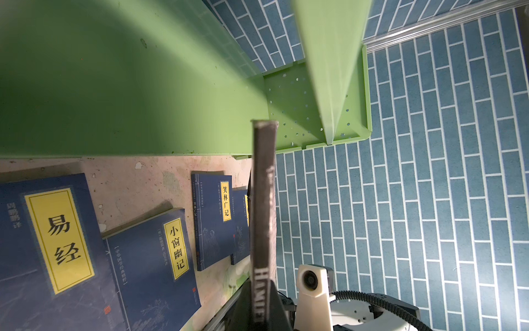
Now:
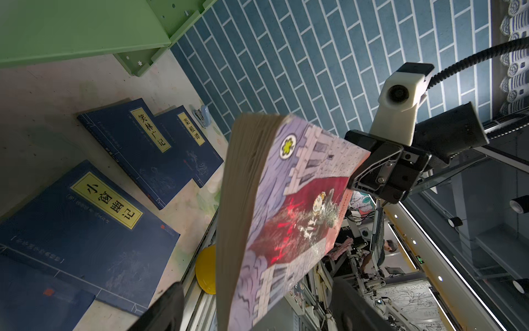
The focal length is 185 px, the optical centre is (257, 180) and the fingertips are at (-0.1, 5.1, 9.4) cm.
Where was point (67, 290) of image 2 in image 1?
[116, 315]
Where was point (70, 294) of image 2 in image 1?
[115, 321]
